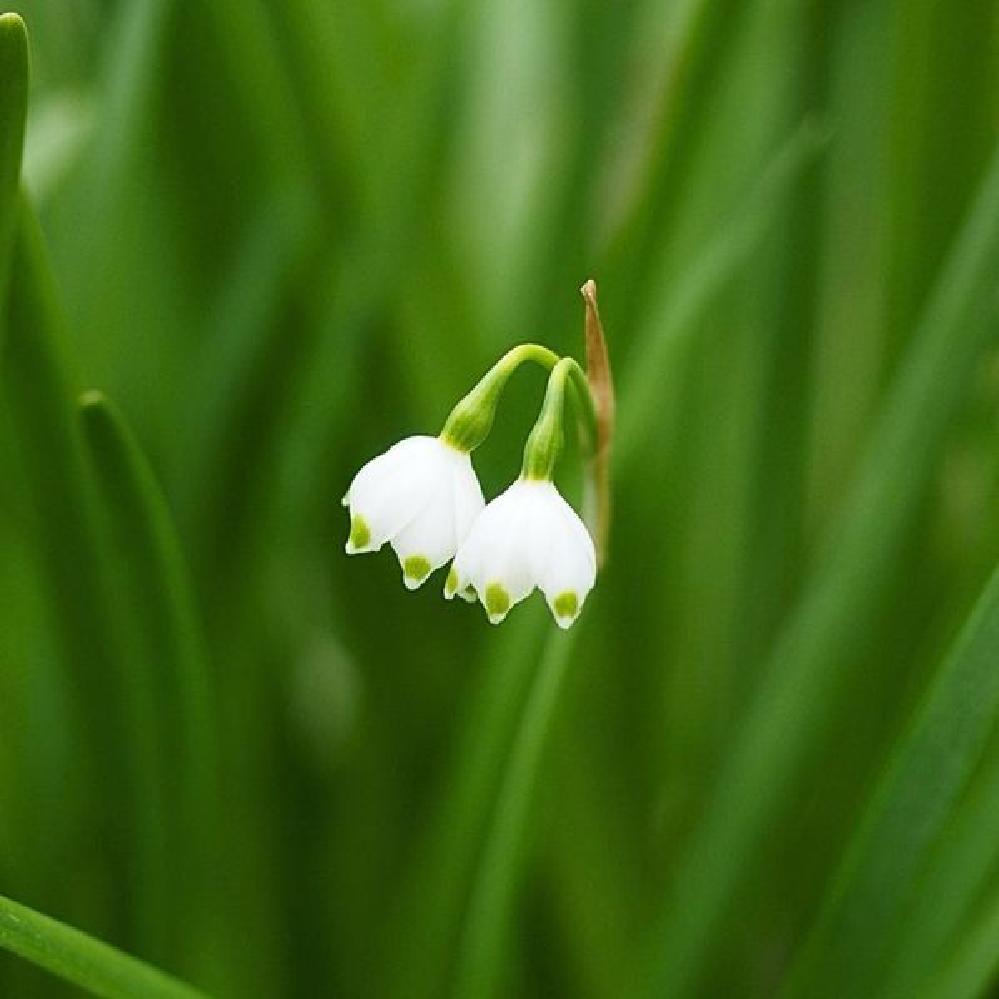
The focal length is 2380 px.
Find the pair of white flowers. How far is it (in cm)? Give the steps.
Pixel: (520, 515)
Opposite edges: (403, 581), (610, 378)
Span in the image = √((610 − 403)² + (581 − 378)²) = 290 px
True span ≈ 3.2 cm
Depth = focal length × true span / span in the image = 2380 × 3.2 / 290 = 26.3 cm
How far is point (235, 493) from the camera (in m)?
0.373
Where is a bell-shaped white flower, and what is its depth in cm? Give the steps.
Pixel: (415, 505)
Opposite edges: (353, 553), (458, 448)
Span in the image = √((458 − 353)² + (553 − 448)²) = 148 px
True span ≈ 1.7 cm
Depth = focal length × true span / span in the image = 2380 × 1.7 / 148 = 27.3 cm
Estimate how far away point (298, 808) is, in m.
0.383
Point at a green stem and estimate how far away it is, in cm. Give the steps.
Pixel: (508, 831)
Opposite edges: (468, 998), (558, 635)
Span in the image = √((558 − 468)² + (998 − 635)²) = 374 px
True span ≈ 4.6 cm
Depth = focal length × true span / span in the image = 2380 × 4.6 / 374 = 29.3 cm
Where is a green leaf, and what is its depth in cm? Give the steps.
Pixel: (160, 666)
Opposite edges: (95, 392), (200, 946)
Span in the image = √((200 − 95)² + (946 − 392)²) = 564 px
True span ≈ 7.1 cm
Depth = focal length × true span / span in the image = 2380 × 7.1 / 564 = 30.0 cm
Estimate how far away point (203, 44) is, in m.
0.379
